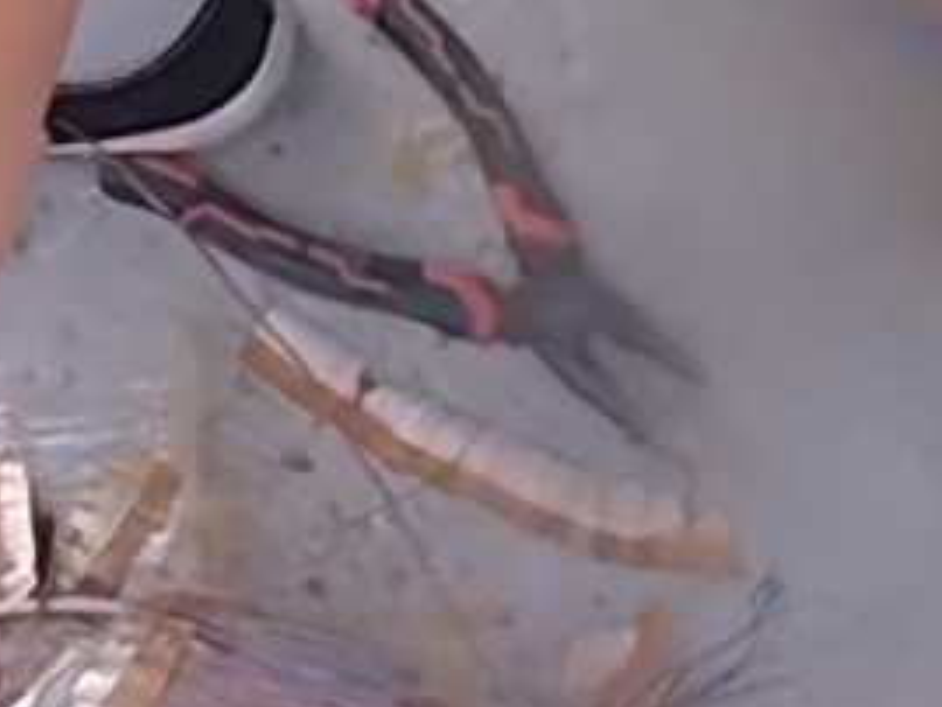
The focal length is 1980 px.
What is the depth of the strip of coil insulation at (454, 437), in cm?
60.1
